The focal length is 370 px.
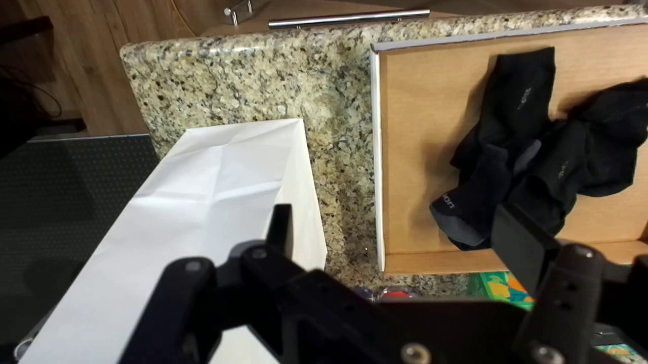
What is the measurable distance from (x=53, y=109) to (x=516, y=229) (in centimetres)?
158.8

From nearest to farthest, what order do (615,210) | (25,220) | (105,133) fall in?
1. (615,210)
2. (105,133)
3. (25,220)

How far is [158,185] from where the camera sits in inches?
13.30

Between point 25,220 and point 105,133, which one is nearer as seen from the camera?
point 105,133

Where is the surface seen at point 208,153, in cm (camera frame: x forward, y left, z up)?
(38.0, 12.1, 2.9)

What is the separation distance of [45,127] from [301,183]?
1.36 metres

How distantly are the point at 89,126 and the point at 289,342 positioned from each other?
1.53 metres

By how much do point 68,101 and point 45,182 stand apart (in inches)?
14.87

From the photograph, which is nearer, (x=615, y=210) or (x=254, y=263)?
(x=254, y=263)

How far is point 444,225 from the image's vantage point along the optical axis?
1.652 feet

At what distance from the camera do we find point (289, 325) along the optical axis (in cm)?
9.6

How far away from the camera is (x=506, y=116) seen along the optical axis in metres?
0.42

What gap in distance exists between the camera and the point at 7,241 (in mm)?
1618

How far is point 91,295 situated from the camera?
24.2 centimetres

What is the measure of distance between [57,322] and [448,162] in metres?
0.42

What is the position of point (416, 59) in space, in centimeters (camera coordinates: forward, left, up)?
(40.6, -9.8, 13.5)

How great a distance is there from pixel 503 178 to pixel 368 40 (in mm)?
219

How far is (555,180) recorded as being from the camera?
0.41m

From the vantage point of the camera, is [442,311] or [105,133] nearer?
[442,311]

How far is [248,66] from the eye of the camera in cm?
42.0

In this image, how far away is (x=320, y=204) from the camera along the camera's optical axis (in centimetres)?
52.2

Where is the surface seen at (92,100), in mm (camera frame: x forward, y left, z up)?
(1287, 809, 284)

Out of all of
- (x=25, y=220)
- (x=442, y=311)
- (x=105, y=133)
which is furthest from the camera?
(x=25, y=220)
